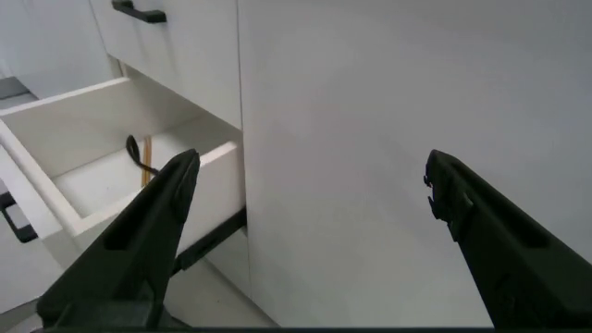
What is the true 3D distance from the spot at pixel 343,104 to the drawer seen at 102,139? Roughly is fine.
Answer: about 52 cm
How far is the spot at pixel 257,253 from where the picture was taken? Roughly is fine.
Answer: about 54 cm
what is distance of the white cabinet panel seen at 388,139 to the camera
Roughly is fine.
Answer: about 25 cm
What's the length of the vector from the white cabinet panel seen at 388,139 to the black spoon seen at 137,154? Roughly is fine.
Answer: about 52 cm
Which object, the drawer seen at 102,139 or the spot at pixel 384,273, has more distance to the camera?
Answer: the drawer seen at 102,139
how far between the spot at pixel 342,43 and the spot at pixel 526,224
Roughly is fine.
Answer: about 19 cm
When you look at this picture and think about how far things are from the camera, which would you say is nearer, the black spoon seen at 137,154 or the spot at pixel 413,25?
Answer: the spot at pixel 413,25
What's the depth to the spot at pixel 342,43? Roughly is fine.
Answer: about 23 cm
